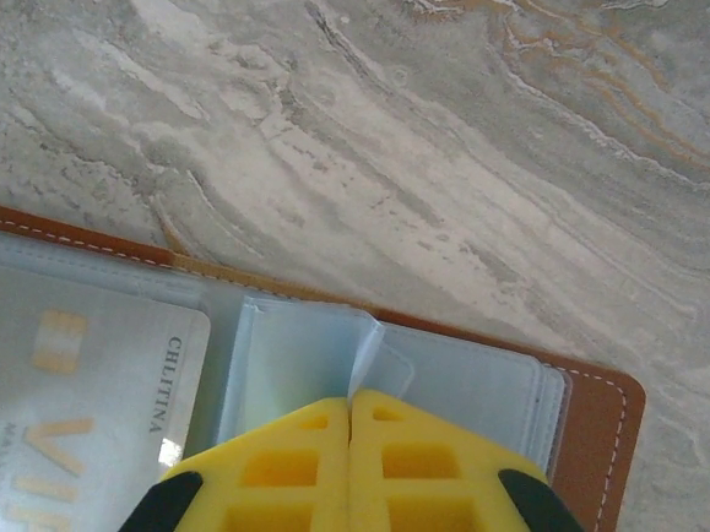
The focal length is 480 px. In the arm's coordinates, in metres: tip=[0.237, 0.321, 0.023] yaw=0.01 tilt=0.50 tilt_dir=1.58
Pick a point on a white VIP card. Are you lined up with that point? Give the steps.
White VIP card: at (74, 375)
Where the gripper would land: (348, 407)
Offset right in the image ~ -0.051 m
Offset up in the image ~ 0.011 m
Image right, in the arm's axes = (cos(yaw), sin(yaw)) = (cos(0.01), sin(0.01)) = (1.000, 0.010)
Image up, in the arm's axes = (-sin(yaw), cos(yaw)) = (-0.010, 1.000)
Move = offset right * image right + offset up * image up = -0.051 * (1.000, 0.010) + 0.011 * (-0.010, 1.000) = (-0.051, 0.010) m
New position = tip + move = (0.237, 0.321) + (-0.051, 0.010) = (0.186, 0.331) m
Distance to move = sqrt((-0.051)**2 + 0.010**2) = 0.052 m
Lined up (within 0.02 m)? 0.052 >= 0.02, so no
